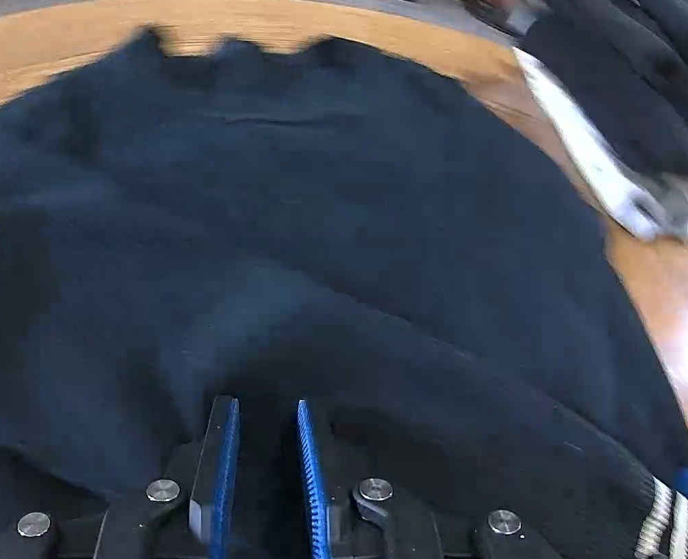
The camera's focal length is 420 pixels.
Operator: Estimate how far from the lens the spot at pixel (x=75, y=250) is. In centimetres, please. Return JSON.
Robot: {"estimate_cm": 13.7}
Operator: Estimate how far from the lens the spot at pixel (x=242, y=546) is. In centimetres, please. Return JSON.
Robot: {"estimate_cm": 10.2}
Operator: Estimate how far from the lens the spot at pixel (x=426, y=336) is. In centimetres, please. Return JSON.
Robot: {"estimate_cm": 16.1}
Operator: Estimate how far from the lens the spot at pixel (x=538, y=335) is. In centimetres, please. Return JSON.
Robot: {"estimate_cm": 18.5}
Operator: Estimate how far from the lens the spot at pixel (x=218, y=237) is. In centimetres, please. Return JSON.
Robot: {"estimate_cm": 16.2}
Operator: Estimate how far from the lens the spot at pixel (x=340, y=16) is. In centimetres, please. Return JSON.
Robot: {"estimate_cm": 37.2}
